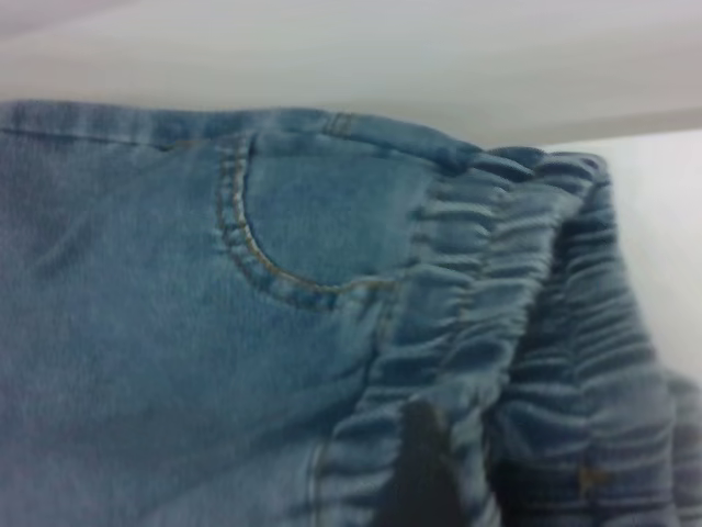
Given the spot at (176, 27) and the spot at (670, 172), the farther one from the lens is the spot at (176, 27).
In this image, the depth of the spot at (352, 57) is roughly 12.7 inches.
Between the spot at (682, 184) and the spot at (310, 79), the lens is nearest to the spot at (682, 184).
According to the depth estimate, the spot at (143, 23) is 13.1 inches from the camera.
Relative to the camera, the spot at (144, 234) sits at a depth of 11.4 inches.
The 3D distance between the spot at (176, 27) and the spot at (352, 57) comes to 3.5 inches.
